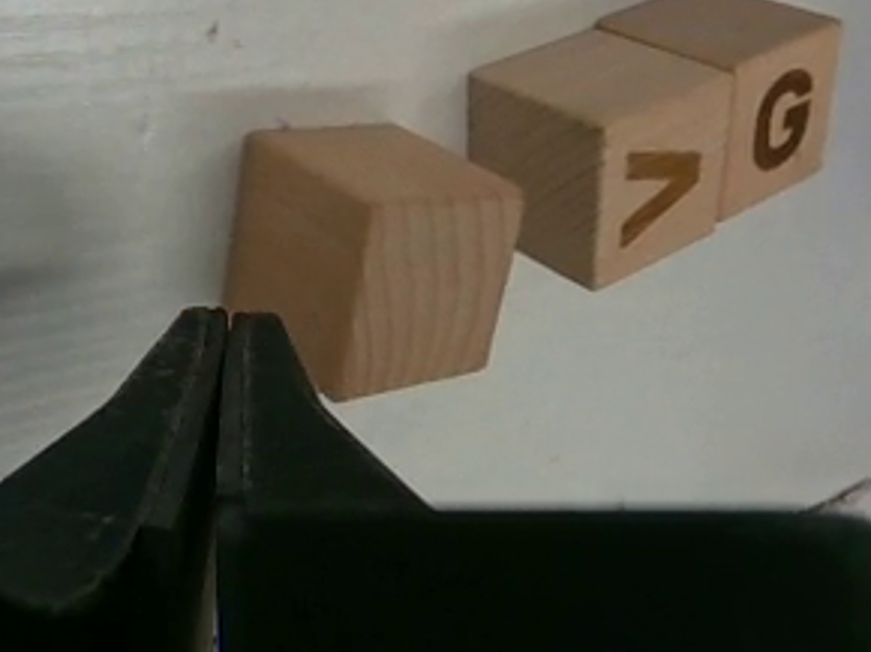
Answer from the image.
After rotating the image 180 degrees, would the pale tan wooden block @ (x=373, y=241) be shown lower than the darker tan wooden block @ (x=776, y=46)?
no
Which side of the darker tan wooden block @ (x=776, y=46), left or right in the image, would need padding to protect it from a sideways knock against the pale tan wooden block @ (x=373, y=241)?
left
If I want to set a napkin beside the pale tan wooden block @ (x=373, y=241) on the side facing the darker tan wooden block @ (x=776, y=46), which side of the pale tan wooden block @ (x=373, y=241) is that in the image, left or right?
right
